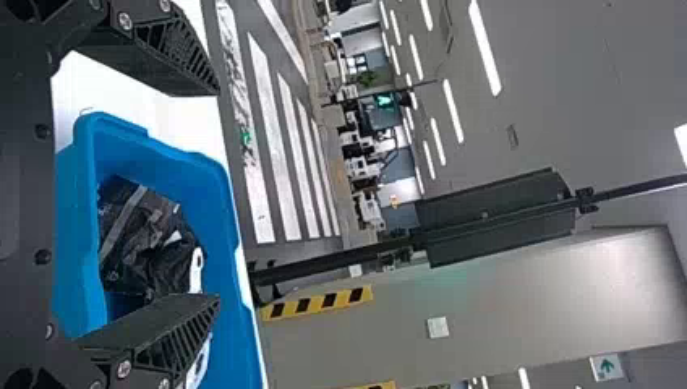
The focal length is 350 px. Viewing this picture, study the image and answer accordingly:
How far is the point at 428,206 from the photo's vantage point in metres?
1.772

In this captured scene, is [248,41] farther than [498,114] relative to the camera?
No

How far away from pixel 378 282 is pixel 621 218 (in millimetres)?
1879

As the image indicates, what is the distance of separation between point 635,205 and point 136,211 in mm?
3024

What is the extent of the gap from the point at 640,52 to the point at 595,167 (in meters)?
0.971

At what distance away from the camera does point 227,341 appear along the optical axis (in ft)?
1.499

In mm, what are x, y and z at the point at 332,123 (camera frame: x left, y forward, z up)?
(333, 7284, 1427)

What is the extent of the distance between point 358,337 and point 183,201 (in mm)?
2149

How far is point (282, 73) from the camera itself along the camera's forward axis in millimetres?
4816

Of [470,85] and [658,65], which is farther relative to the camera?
[470,85]

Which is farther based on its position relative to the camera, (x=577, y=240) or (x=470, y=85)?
(x=470, y=85)

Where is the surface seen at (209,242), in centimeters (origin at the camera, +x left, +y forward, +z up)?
(18.8, 47.4, -6.7)

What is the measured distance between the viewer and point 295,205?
3961 millimetres

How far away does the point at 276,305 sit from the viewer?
2.491 meters

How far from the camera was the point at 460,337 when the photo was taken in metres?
2.276

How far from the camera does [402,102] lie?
25.010 ft

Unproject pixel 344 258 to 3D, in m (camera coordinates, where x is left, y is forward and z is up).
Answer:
(0.023, 1.703, -0.317)

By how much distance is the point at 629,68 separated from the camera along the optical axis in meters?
2.257

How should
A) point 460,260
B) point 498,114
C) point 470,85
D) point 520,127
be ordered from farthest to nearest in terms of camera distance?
point 470,85 → point 498,114 → point 520,127 → point 460,260

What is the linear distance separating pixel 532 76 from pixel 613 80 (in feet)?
3.769

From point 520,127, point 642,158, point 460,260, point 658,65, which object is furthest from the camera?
point 520,127

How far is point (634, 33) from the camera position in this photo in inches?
85.43

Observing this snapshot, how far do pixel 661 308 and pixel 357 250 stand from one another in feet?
6.402
